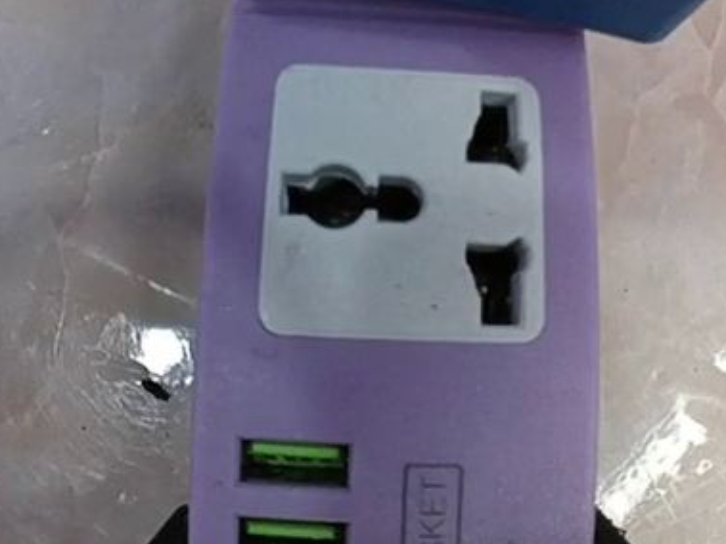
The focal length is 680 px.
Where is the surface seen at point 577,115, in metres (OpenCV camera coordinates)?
(0.028, -0.020, 0.083)

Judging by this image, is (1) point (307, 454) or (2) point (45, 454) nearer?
(1) point (307, 454)

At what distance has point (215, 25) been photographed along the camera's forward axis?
0.115 metres

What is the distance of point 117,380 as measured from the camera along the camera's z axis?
0.106 metres

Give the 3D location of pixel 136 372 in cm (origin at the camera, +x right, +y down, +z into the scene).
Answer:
(-3.7, 1.7, 10.6)

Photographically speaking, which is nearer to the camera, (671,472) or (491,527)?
(491,527)

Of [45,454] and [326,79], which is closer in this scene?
[326,79]

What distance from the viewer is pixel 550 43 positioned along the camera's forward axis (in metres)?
0.084

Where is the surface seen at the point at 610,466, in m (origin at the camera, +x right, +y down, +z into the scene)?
(0.042, 0.034, 0.108)

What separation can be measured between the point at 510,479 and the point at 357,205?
0.124 feet

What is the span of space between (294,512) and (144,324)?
1.83 inches

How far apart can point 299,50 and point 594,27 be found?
0.122 ft

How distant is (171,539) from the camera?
0.079 metres

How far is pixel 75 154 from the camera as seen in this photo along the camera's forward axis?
0.110 m

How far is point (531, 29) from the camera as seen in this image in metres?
0.084

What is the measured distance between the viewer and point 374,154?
81 millimetres

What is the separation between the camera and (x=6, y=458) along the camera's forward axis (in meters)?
0.103

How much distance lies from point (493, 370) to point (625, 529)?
54mm

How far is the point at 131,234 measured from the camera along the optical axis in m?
0.109
